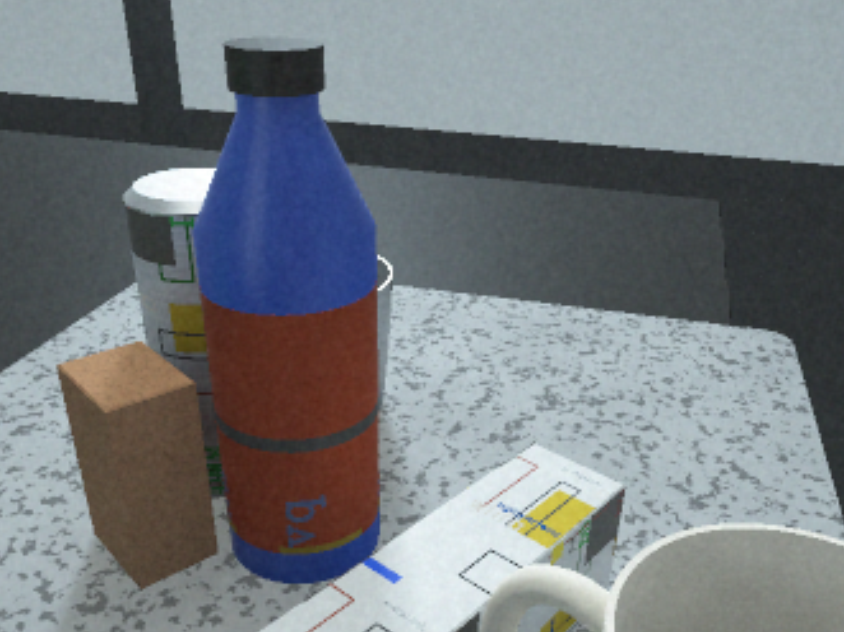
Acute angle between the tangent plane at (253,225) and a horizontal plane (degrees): 65 degrees
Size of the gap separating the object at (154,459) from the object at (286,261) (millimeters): 6 mm
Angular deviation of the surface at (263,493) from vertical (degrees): 0 degrees
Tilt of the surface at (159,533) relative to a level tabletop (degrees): 90 degrees
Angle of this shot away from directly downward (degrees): 66 degrees
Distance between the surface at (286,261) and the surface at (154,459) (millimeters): 94 mm
